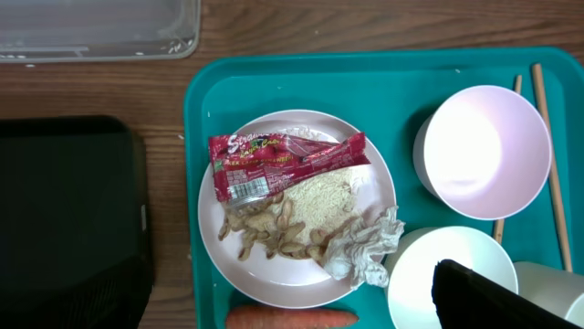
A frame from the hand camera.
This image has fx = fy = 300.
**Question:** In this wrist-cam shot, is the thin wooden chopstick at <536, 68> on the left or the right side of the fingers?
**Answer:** right

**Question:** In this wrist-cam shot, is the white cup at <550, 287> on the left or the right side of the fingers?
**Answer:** right

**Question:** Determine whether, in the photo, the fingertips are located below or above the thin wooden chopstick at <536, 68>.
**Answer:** below

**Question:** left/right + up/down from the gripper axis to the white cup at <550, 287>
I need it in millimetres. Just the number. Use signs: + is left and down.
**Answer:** [-224, 135]

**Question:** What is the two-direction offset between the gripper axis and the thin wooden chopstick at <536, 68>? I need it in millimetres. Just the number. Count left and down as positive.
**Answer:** [-256, -27]

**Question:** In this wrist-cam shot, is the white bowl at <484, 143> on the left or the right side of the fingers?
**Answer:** right

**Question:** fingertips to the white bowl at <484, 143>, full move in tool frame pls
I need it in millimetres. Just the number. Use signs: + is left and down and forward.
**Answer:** [-198, 41, 213]

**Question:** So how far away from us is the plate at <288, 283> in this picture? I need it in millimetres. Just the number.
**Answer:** 289

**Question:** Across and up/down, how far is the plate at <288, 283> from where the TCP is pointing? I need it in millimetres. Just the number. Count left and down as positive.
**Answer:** [3, 159]

